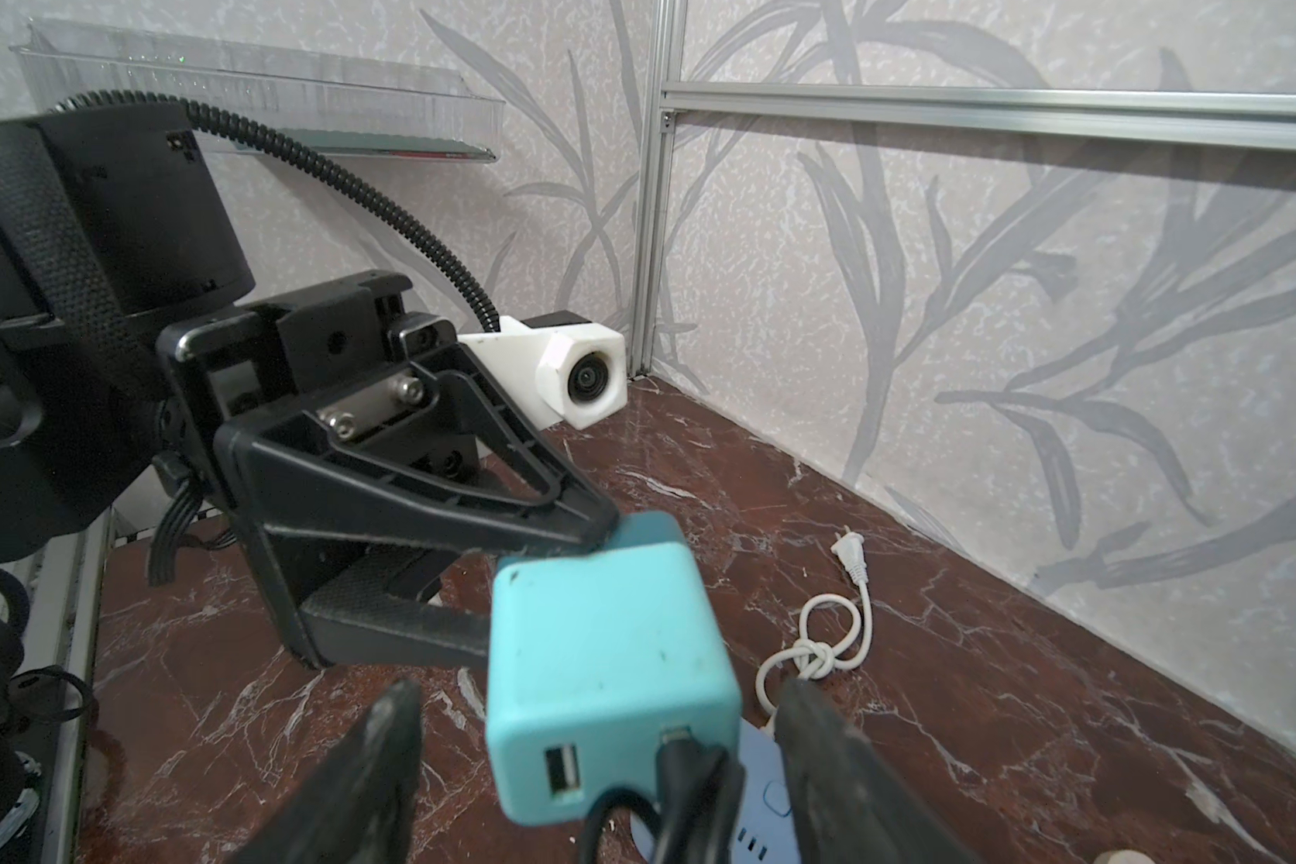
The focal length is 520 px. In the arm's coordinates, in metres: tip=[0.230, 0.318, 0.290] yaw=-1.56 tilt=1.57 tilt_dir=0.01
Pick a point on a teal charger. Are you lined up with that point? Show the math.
Teal charger: at (609, 665)
Where the gripper would land if lowered straight down: (586, 702)
Gap right in the image ≈ 0.003 m
Gap up in the image ≈ -0.004 m
Image right, in the arm's axes = (cos(yaw), sin(yaw)) = (cos(-1.56), sin(-1.56)) = (0.011, -1.000)
Image up, in the arm's axes = (-sin(yaw), cos(yaw)) = (1.000, 0.011)
Move = gap right · image right + gap up · image up = 0.003 · (0.011, -1.000) + (-0.004) · (1.000, 0.011) = (-0.004, -0.003) m
Goal = tip + move = (0.230, 0.318) + (-0.004, -0.003) = (0.226, 0.315) m
Length of the move = √((-0.004)² + (-0.003)²) = 0.005 m
Lined up (within 0.02 m)? 0.005 < 0.02, so yes
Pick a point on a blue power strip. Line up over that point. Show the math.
Blue power strip: at (769, 836)
Where the gripper would land if lowered straight down: (586, 702)
Gap right in the image ≈ 0.114 m
Gap up in the image ≈ 0.100 m, after correcting for the viewing angle (in raw pixels, the point is below the landing spot)
Image right, in the arm's axes = (cos(yaw), sin(yaw)) = (cos(-1.56), sin(-1.56)) = (0.011, -1.000)
Image up, in the arm's axes = (-sin(yaw), cos(yaw)) = (1.000, 0.011)
Move = gap right · image right + gap up · image up = 0.114 · (0.011, -1.000) + 0.100 · (1.000, 0.011) = (0.101, -0.113) m
Goal = tip + move = (0.230, 0.318) + (0.101, -0.113) = (0.331, 0.205) m
Length of the move = √(0.101² + (-0.113)²) = 0.152 m
Lined up before the move (within 0.02 m)? 0.152 ≥ 0.02, so no
